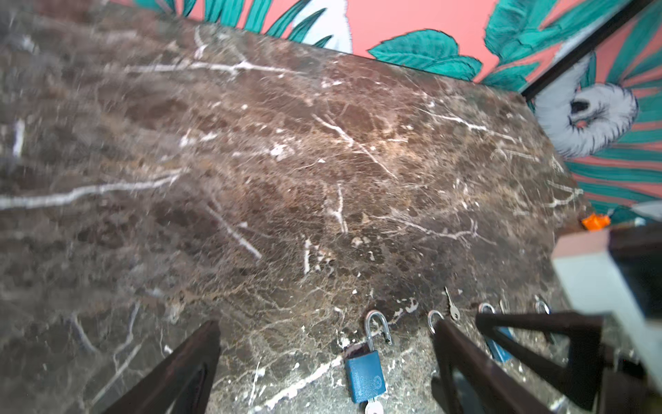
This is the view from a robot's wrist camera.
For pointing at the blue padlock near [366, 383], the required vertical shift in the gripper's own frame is down.
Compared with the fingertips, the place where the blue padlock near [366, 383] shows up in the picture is lower.
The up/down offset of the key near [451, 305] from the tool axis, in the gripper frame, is 17 centimeters down.
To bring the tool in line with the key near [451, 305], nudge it right.
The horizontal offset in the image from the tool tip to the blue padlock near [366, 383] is 4 centimeters right.
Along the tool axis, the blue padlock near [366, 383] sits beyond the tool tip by 7 centimeters.
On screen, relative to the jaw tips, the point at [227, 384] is lower.
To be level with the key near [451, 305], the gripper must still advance 15 centimeters.
